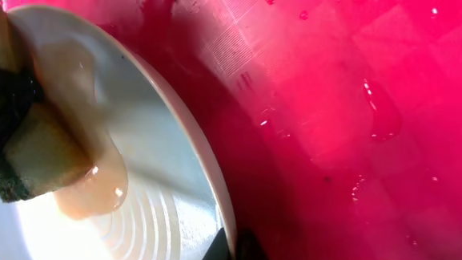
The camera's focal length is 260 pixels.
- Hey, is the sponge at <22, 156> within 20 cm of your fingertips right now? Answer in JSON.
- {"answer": true}
